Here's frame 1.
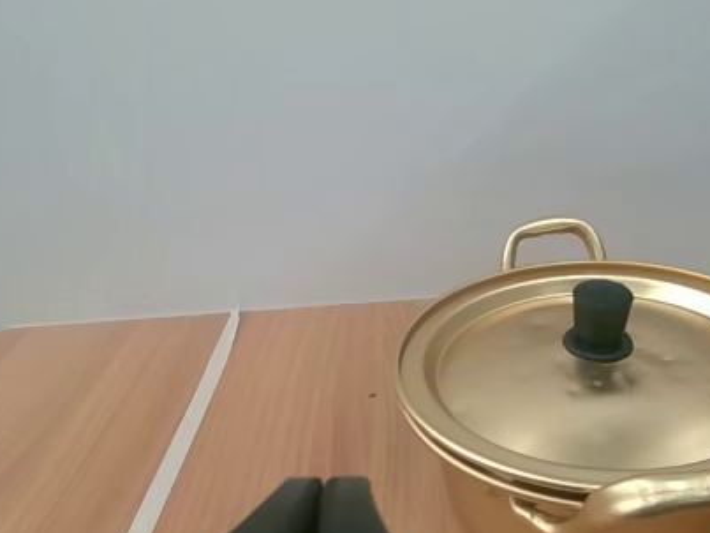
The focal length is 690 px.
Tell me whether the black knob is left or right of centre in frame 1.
right

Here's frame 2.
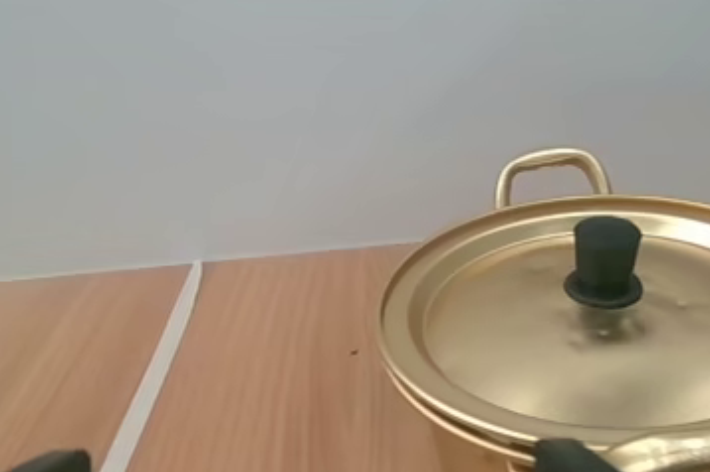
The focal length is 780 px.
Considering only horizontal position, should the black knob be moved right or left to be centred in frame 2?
left

